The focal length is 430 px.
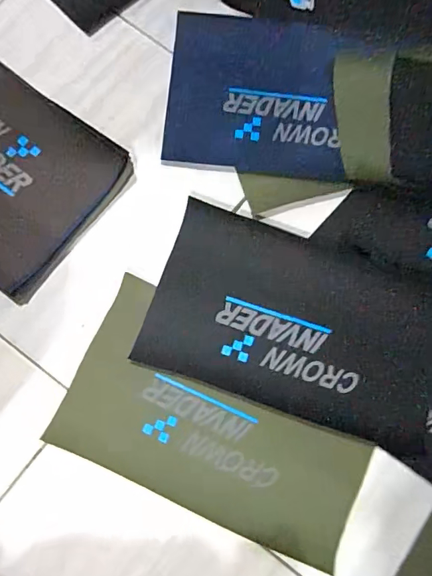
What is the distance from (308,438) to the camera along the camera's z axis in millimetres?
516

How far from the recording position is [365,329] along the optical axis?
0.50 m

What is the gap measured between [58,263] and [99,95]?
0.761 feet

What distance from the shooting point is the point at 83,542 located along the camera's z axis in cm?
40.7

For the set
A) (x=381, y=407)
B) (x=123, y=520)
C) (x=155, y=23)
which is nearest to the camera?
(x=123, y=520)

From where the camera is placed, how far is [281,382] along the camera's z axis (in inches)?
18.37

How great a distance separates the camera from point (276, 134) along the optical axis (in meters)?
0.56

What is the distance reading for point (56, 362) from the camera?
0.46 meters

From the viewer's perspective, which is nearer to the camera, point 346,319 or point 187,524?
point 187,524

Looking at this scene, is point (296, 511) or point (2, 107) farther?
point (2, 107)

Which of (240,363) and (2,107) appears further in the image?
(2,107)

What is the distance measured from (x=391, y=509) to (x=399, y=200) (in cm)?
35.0

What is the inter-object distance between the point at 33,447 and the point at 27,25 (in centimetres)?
53.1

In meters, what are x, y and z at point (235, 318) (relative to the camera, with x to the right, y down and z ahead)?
(0.021, 0.036, 0.487)

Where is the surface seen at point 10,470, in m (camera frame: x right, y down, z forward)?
(-0.215, 0.191, 0.419)

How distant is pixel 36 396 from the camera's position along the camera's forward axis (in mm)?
441

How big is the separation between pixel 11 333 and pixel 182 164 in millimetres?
278

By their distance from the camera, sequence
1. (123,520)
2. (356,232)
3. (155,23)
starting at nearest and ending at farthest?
1. (123,520)
2. (356,232)
3. (155,23)

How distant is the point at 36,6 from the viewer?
605 mm

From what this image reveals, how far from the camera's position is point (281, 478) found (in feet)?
1.62

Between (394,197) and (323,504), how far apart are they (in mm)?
366

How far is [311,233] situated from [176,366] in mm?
223

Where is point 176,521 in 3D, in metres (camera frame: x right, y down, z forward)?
(-0.041, 0.240, 0.414)
